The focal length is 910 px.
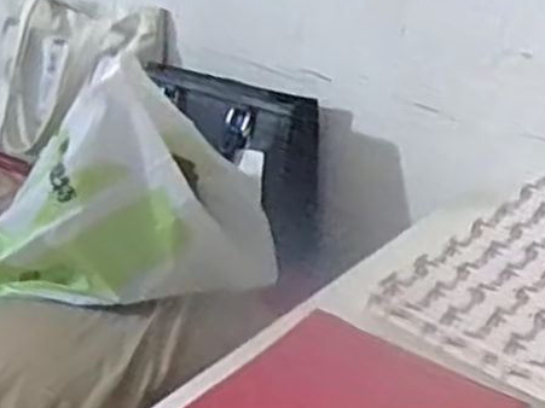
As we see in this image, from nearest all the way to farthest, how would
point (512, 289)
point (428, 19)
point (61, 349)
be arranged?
1. point (512, 289)
2. point (61, 349)
3. point (428, 19)

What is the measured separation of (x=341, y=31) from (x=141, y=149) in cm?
30.4

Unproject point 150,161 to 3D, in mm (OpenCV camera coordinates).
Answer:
(-117, -41, 868)

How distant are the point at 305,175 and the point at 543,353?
1.508 feet

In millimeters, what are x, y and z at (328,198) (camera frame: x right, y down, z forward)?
(64, -6, 1055)

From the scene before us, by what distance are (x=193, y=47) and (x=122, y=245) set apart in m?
0.368

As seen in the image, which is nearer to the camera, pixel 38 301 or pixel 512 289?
pixel 512 289

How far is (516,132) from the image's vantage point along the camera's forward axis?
92.6 cm

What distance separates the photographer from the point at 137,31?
1.192 metres

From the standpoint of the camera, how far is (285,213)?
105.6cm

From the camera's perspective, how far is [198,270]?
0.938 meters

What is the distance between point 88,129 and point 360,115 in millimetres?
331

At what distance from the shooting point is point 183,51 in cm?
118.8

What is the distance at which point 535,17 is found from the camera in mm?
884

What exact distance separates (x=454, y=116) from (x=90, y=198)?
39.4 centimetres

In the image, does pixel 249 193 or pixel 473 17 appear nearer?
pixel 473 17

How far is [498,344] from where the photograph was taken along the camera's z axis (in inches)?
25.86

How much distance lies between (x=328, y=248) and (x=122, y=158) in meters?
0.292

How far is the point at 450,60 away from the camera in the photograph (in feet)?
3.162

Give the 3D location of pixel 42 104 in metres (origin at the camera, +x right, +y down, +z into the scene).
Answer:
(-0.323, -0.140, 1.266)

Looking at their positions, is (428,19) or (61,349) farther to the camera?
(428,19)

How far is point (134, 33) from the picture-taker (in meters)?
1.193

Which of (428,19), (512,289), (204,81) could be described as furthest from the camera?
(204,81)
